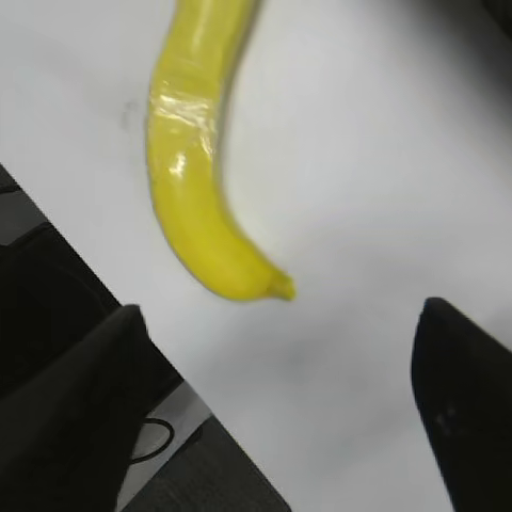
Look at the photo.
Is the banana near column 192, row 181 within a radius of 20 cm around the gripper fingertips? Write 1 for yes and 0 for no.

1

